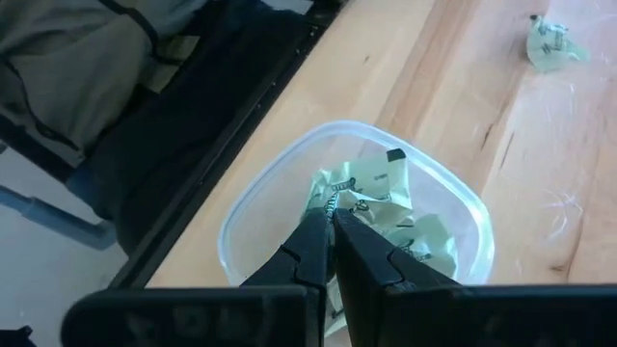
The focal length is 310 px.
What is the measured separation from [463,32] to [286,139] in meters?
0.148

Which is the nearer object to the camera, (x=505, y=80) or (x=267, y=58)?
(x=505, y=80)

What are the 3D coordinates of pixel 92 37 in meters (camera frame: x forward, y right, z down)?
(0.426, -0.293, -0.184)

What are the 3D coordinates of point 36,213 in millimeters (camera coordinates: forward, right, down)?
(534, -464, 72)

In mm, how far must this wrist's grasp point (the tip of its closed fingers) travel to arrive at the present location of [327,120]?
110

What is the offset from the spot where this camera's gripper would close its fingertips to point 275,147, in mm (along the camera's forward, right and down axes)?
(94, -31, -34)

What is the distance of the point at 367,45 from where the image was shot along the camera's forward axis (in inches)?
9.12

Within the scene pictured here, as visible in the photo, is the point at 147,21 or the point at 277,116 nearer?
the point at 277,116

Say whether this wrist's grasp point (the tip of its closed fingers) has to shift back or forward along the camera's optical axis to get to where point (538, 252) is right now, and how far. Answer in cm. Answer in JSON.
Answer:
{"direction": "forward", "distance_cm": 4.0}

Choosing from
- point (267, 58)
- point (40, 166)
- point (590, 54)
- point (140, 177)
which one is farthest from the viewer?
point (40, 166)

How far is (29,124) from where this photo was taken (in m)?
0.531

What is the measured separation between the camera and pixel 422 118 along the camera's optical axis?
0.195 meters

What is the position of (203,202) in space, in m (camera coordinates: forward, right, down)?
(0.194, -0.063, 0.019)

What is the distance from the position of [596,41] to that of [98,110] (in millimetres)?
550

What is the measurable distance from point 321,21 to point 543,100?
0.536 feet

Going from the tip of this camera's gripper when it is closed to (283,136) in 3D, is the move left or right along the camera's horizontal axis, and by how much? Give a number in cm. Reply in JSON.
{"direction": "left", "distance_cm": 2.6}

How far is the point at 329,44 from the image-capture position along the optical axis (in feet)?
0.785

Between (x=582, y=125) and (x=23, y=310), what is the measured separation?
1.403 metres

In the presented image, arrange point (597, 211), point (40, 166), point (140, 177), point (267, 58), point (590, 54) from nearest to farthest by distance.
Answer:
point (597, 211), point (590, 54), point (140, 177), point (267, 58), point (40, 166)

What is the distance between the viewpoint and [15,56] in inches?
17.25

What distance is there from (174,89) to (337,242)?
44.5cm

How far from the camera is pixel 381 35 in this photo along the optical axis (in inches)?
9.25

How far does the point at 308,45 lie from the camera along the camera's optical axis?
0.243 meters

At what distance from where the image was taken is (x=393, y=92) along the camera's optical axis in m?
0.208

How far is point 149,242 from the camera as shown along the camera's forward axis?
0.187 meters

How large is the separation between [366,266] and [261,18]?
1.754ft

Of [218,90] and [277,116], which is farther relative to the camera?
[218,90]
